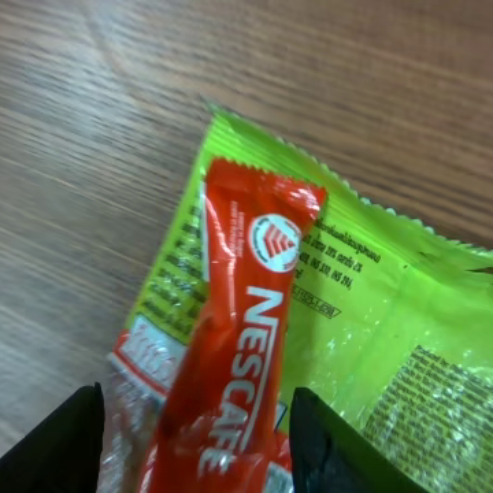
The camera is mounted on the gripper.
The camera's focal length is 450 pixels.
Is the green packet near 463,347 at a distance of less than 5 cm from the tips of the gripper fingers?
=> No.
